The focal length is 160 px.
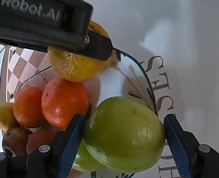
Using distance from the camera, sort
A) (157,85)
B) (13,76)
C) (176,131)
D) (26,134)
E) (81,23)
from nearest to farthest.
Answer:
(81,23) < (176,131) < (157,85) < (26,134) < (13,76)

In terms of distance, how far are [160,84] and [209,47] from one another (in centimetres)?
6.8

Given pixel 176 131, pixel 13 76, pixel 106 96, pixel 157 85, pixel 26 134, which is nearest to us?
pixel 176 131

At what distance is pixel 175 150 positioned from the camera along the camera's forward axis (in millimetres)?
87

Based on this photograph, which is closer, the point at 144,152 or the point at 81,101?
the point at 144,152

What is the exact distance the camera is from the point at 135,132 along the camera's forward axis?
0.306 ft

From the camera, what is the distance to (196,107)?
0.464 feet

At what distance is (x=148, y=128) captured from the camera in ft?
0.313

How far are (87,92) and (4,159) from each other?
0.408 ft

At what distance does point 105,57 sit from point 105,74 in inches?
2.27

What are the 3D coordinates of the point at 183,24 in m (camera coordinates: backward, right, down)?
(-0.156, 0.083, -0.072)

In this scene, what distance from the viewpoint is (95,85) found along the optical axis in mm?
197

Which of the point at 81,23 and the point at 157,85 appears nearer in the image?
the point at 81,23

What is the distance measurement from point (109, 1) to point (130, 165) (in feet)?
0.719

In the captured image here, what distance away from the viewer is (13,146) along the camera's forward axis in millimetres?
194

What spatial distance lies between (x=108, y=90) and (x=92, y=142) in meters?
0.093

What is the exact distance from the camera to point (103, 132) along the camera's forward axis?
0.098 metres

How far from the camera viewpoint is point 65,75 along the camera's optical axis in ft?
0.485

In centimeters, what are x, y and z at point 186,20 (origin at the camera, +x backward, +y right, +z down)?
(-15.4, 8.6, -7.7)

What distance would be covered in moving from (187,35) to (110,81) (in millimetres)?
103

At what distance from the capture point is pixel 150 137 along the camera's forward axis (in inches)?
3.70

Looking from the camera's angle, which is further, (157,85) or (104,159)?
(157,85)

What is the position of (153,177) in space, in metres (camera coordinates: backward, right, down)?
(-0.155, 0.047, 0.100)
